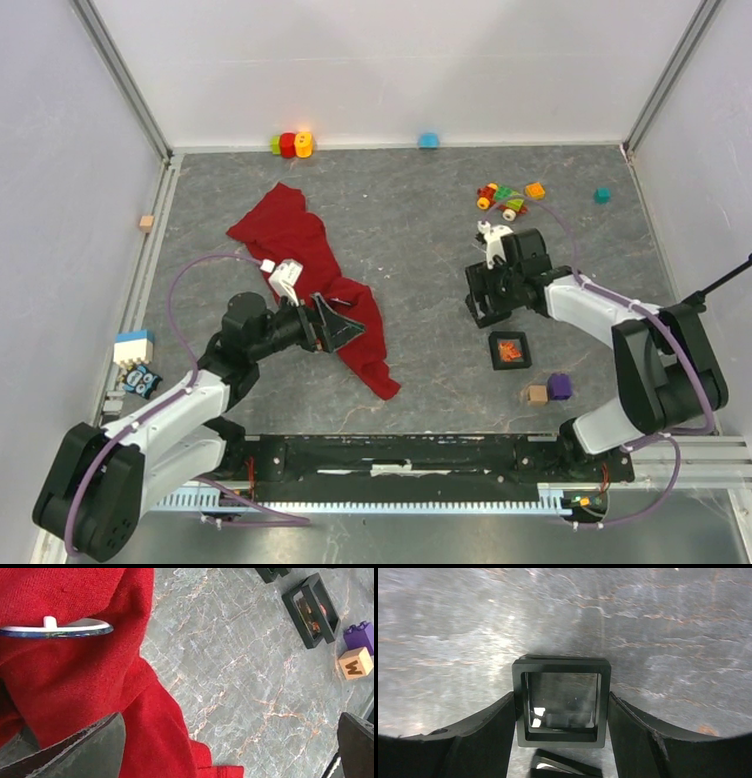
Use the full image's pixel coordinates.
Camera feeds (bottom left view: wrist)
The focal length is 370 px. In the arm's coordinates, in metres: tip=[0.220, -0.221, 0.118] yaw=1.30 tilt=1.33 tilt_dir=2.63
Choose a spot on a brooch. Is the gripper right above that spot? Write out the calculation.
Brooch: at (55, 629)
Spot straight below the gripper: (137, 744)
Offset right in the image ≈ -0.068 m
Offset up in the image ≈ 0.023 m
Image right, in the arm's axes = (cos(yaw), sin(yaw)) = (cos(1.30), sin(1.30)) = (0.267, 0.964)
Image up, in the arm's axes = (-sin(yaw), cos(yaw)) = (-0.964, 0.267)
Move = offset right · image right + offset up · image up = -0.068 · (0.267, 0.964) + 0.023 · (-0.964, 0.267) = (-0.040, -0.059) m
Target = tip + move = (0.220, -0.221) + (-0.040, -0.059) = (0.180, -0.280) m
Distance to move = √((-0.040)² + (-0.059)²) = 0.071 m
Lined up (within 0.02 m)? 0.071 ≥ 0.02, so no
